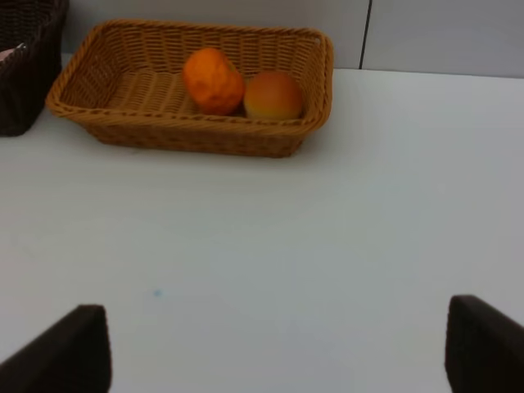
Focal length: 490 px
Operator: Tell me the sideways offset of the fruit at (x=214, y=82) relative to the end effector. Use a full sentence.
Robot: Measured sideways from the fingers, the position of the fruit at (x=214, y=82) is 5.0cm to the left.
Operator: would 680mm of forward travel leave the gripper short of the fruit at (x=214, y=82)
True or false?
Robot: False
